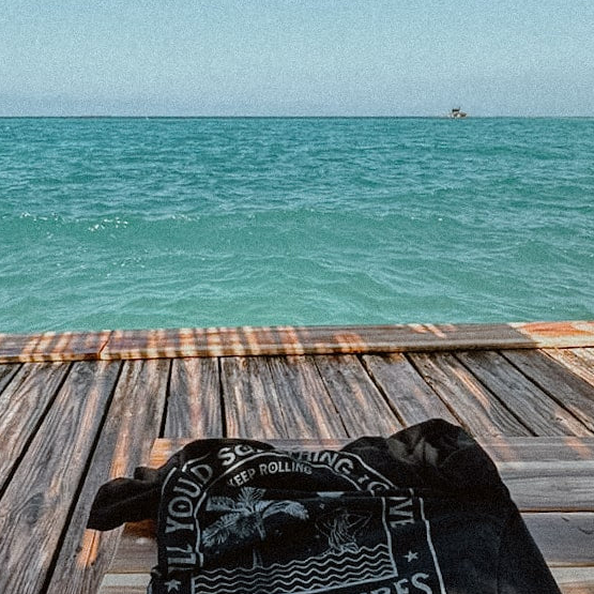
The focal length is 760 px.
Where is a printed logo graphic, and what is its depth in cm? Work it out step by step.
Location: (287, 558)
Edges: (152, 581), (429, 534)
Size in the image = √((429 − 152)² + (581 − 534)²) = 281 px
Actual size ≈ 30.2 cm
Distance from the camera = focal length × actual size ÷ size in the image = 760 × 30.2 ÷ 281 = 81.7 cm
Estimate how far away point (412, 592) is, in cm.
77.4
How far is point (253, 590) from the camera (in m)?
0.78
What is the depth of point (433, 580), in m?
0.78
